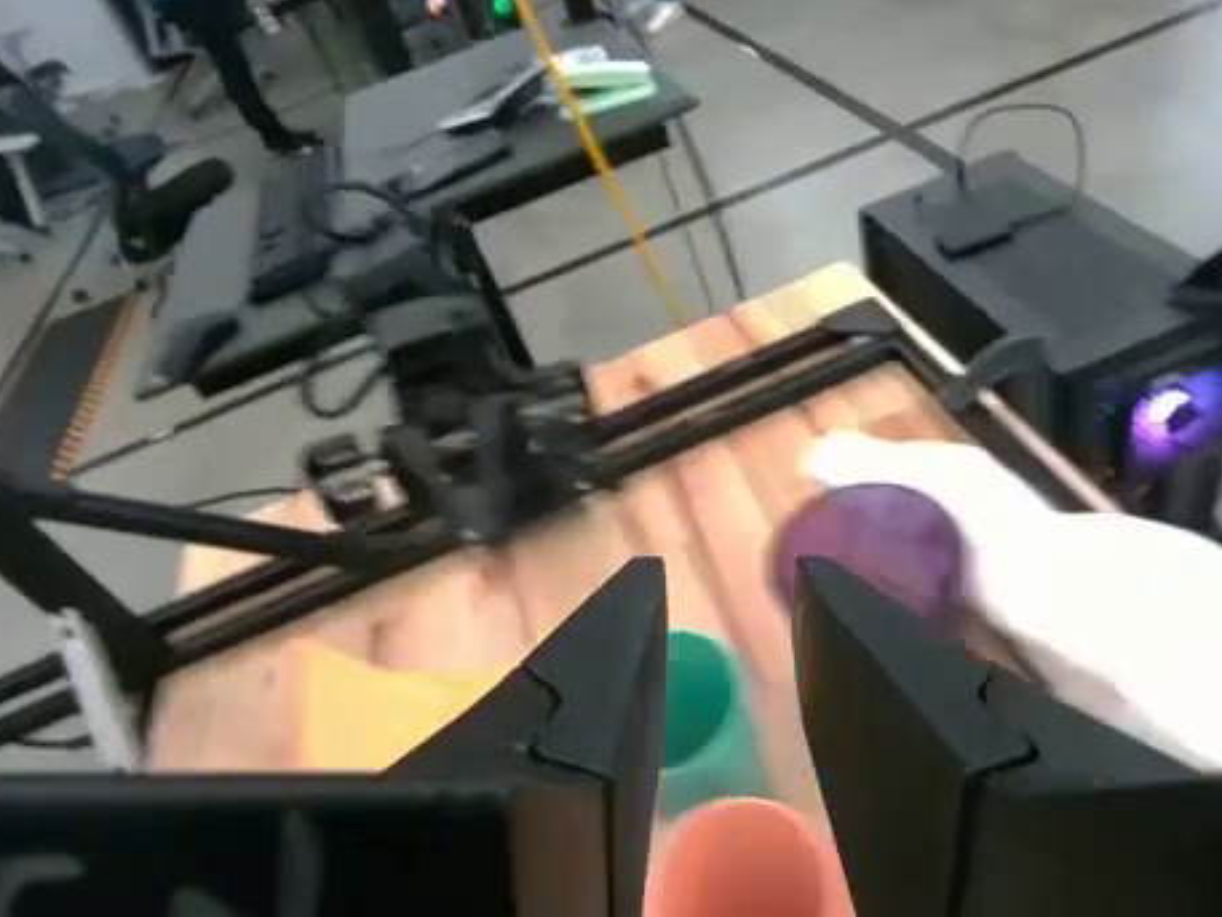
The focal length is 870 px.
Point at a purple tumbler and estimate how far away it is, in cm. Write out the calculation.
Pixel: (875, 528)
Edges: (779, 531), (960, 569)
Apparent size = sqrt((960 - 779)**2 + (569 - 531)**2) = 185 px
Physical size ~ 8.6 cm
Depth = focal length * physical size / apparent size = 870 * 8.6 / 185 = 40.4 cm
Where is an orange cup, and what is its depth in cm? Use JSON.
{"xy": [747, 862], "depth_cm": 34.6}
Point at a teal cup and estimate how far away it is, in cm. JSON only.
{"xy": [709, 765], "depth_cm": 38.8}
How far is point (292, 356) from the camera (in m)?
1.08
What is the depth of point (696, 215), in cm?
300.6
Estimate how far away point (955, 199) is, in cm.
130.9
